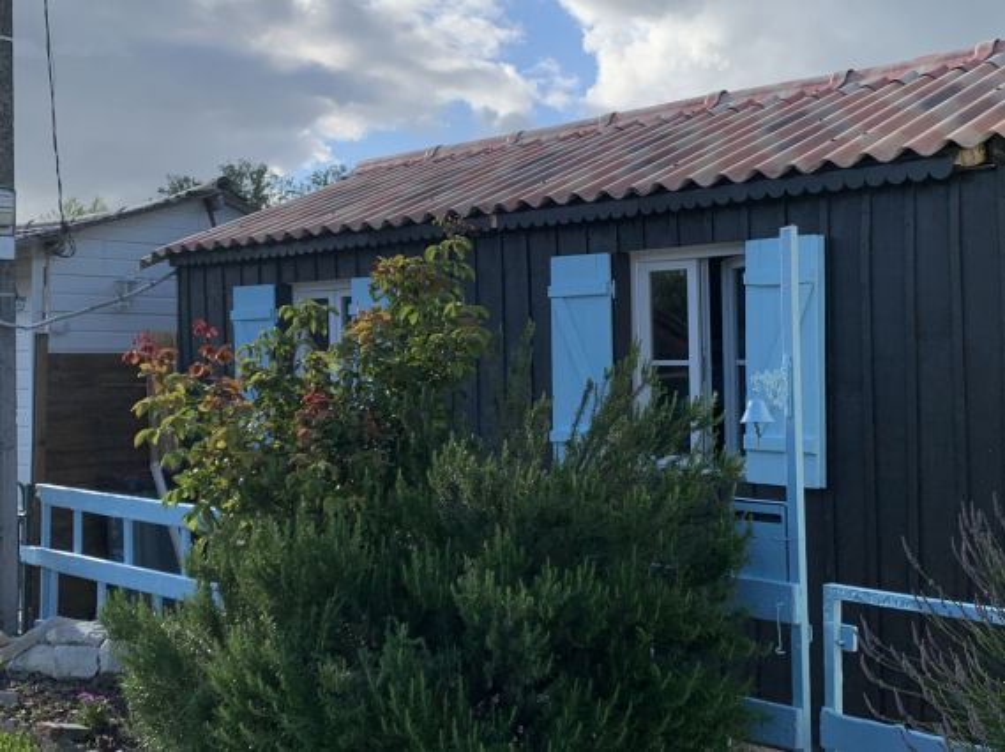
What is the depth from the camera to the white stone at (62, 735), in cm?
615.2
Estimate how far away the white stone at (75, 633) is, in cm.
755.5
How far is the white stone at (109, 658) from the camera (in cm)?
728.9
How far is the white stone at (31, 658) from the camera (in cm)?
746.5
